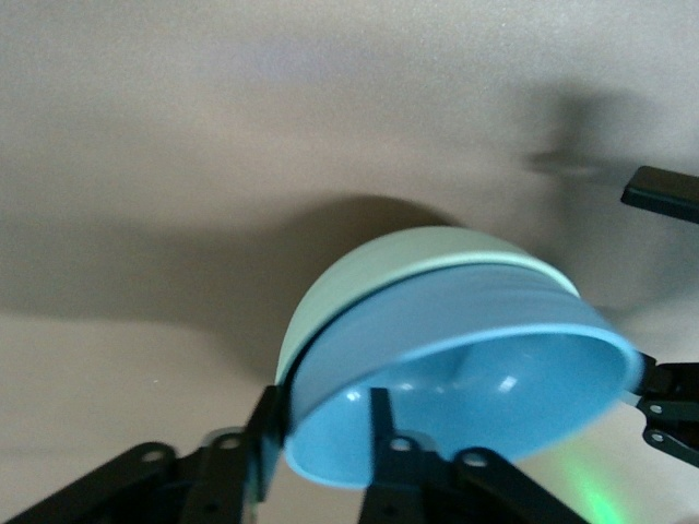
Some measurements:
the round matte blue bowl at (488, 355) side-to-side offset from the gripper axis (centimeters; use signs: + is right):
+7
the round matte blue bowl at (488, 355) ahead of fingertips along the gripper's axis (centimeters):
4
